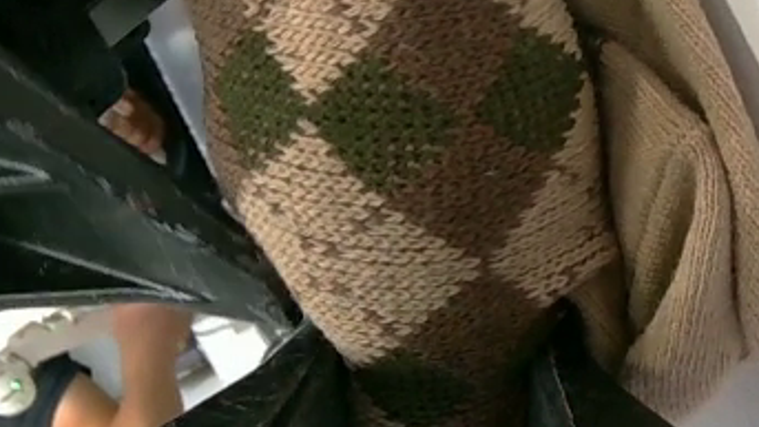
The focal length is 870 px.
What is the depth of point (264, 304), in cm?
11.9
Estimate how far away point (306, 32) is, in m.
0.09
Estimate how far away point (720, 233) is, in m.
0.10
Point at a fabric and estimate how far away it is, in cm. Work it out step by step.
Position in the image: (410, 109)
Endpoints: (280, 269), (718, 46)
Span in the image = √((718 − 280)² + (269 − 46)²) = 492 px
Actual span ≈ 5.6 cm
Distance = focal length × actual span / span in the image = 870 × 5.6 / 492 = 9.9 cm
